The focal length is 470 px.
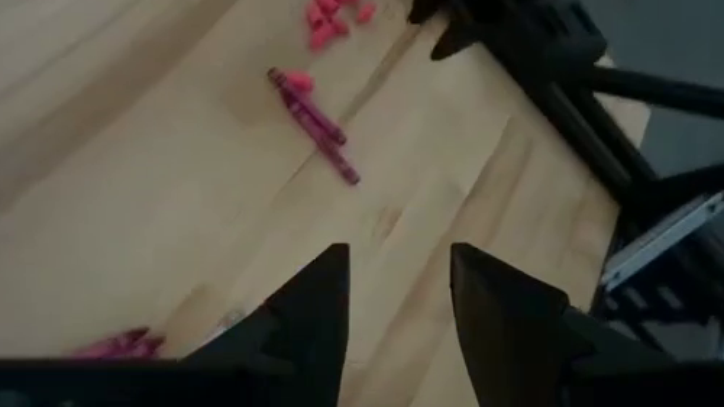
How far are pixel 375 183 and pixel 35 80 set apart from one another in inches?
9.60

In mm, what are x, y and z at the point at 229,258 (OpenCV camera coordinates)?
(-89, 37, 319)

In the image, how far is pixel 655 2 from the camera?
258.4 centimetres

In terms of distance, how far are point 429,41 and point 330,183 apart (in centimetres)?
19.3

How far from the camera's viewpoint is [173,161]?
0.313 m

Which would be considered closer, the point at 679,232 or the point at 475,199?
the point at 475,199

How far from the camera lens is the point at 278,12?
0.378 m

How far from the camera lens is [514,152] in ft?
1.605

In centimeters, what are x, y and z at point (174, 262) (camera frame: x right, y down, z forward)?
(-11.9, 3.8, 30.1)

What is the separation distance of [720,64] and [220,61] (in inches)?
138.64

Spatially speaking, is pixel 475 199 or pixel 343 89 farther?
pixel 475 199

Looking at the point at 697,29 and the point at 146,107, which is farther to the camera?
the point at 697,29

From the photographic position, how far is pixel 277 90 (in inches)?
14.29

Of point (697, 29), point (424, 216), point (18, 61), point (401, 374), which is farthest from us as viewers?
point (697, 29)

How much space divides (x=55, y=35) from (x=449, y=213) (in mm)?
325

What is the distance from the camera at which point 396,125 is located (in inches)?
16.35

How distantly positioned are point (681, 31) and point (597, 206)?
9.351ft

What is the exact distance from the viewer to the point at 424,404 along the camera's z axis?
37.3cm

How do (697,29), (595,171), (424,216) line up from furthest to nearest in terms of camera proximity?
(697,29) → (595,171) → (424,216)

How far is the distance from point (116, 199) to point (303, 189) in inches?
4.99

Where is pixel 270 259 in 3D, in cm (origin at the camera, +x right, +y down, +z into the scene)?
(-6.5, 4.0, 33.3)

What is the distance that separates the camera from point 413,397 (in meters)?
0.369

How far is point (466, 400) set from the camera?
39.4 centimetres
